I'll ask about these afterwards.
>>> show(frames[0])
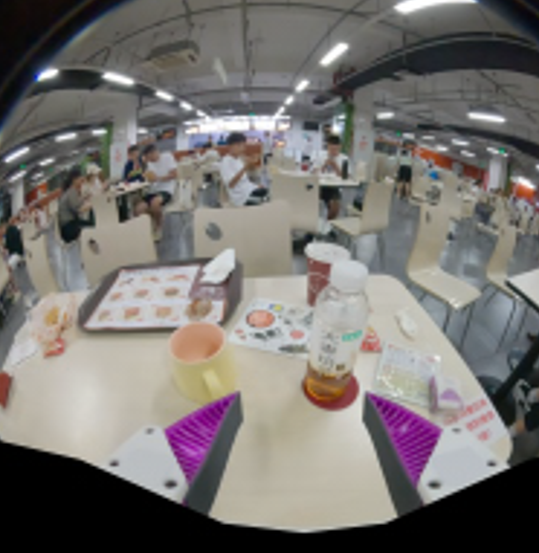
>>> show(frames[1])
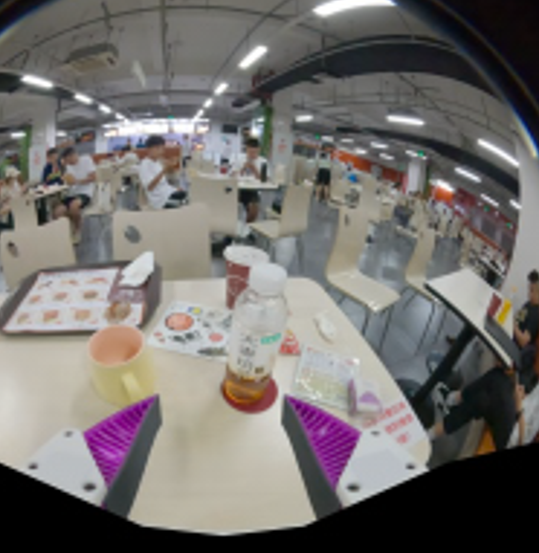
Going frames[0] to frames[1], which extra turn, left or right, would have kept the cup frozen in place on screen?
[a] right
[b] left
[b]
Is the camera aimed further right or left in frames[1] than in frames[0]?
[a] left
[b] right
[b]
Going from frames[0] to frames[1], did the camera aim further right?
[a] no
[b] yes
[b]
